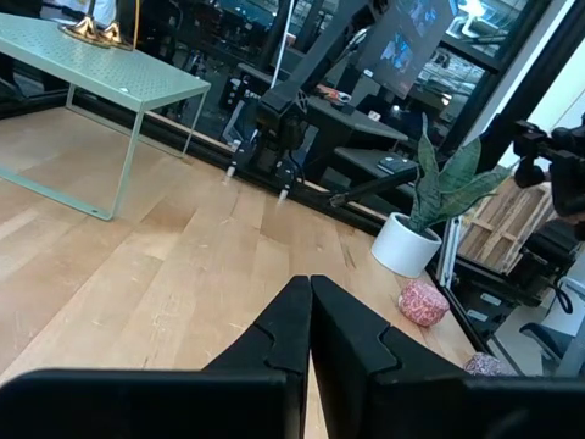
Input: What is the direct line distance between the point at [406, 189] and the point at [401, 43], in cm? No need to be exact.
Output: 56 cm.
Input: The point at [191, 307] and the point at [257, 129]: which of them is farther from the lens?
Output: The point at [257, 129].
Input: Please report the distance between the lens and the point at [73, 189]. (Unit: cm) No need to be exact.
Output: 44 cm.
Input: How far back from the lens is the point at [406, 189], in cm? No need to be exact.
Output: 88 cm.
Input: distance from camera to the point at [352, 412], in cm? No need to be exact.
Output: 7 cm.
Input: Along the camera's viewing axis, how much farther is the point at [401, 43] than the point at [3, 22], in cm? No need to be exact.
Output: 79 cm.
